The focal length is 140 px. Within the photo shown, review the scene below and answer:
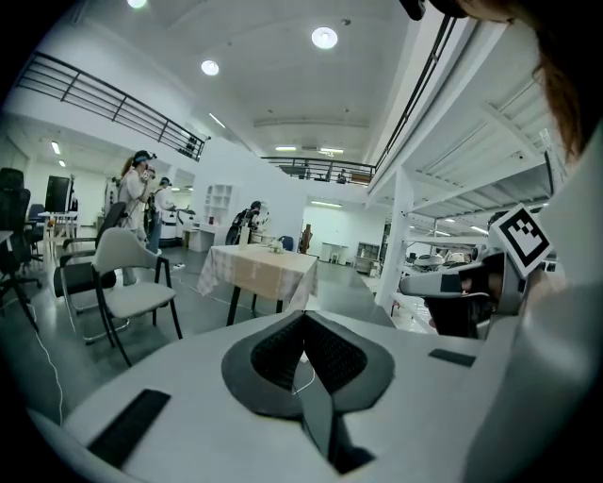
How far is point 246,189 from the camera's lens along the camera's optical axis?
11.506 ft

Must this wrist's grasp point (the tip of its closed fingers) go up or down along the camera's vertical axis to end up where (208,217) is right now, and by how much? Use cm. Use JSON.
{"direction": "up", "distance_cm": 71.0}

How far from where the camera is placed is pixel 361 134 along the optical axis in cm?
551.9

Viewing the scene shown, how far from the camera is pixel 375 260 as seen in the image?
5.25 metres

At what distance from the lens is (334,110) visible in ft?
14.78

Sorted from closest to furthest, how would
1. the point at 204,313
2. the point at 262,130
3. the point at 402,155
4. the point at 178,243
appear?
the point at 204,313, the point at 402,155, the point at 178,243, the point at 262,130

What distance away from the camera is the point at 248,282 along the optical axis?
0.83 metres

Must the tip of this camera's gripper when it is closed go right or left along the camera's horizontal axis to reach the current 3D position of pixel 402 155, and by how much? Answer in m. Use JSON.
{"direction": "right", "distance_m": 1.593}

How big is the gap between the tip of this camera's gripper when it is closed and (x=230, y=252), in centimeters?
90.9

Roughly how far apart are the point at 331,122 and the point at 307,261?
6.89m

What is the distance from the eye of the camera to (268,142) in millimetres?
7322

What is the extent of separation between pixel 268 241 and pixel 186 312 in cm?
216.6

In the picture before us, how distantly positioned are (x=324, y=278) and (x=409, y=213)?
221.9cm

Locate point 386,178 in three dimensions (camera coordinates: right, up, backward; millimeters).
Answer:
(1785, 1315, -2624)

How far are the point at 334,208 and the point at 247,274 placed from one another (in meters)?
5.32

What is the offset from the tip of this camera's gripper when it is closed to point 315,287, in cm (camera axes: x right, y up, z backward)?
(12.3, -42.3, -130.6)

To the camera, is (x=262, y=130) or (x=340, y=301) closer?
(x=340, y=301)

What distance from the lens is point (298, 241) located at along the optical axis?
10.995ft

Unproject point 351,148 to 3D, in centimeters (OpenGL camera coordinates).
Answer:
(269.7, 503.2, -675.5)

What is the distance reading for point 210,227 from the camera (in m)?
3.16

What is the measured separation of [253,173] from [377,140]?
4661mm

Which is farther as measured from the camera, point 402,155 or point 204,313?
point 402,155

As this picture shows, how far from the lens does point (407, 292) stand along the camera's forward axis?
0.503 feet

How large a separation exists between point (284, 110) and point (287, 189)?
177.98 inches

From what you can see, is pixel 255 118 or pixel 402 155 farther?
pixel 255 118

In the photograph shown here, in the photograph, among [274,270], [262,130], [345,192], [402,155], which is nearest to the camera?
[274,270]

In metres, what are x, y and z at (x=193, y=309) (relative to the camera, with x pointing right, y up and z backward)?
(-1.114, -0.709, -1.168)
